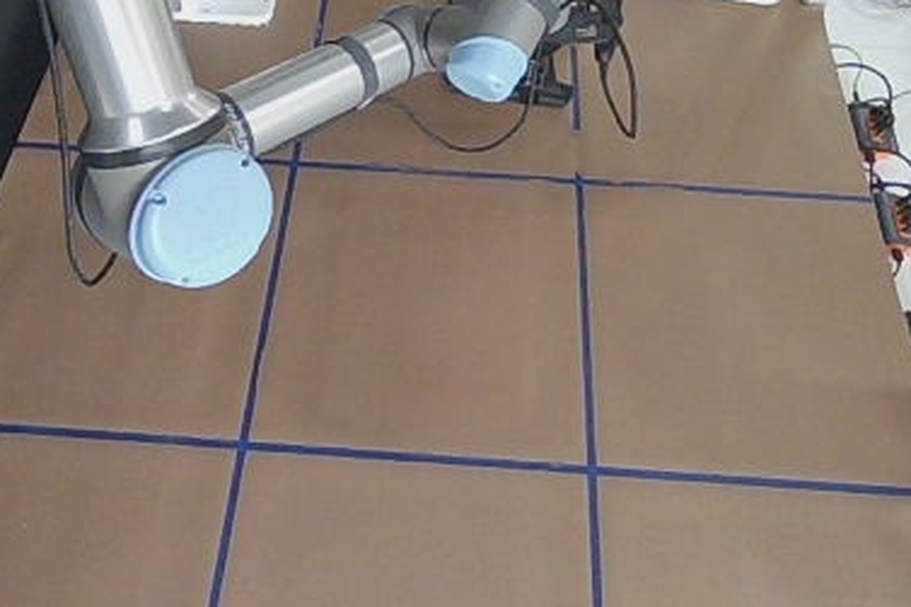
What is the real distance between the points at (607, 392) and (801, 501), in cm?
23.5
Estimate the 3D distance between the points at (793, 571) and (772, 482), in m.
0.095
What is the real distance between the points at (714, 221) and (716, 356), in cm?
20.0
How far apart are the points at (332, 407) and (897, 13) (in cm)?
122.9
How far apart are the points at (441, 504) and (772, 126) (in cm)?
72.9
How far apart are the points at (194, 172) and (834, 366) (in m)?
0.826
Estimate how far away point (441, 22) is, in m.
0.971
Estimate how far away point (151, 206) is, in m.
0.656
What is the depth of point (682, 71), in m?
1.358
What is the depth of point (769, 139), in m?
1.286
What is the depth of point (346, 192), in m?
1.228
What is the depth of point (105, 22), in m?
0.642
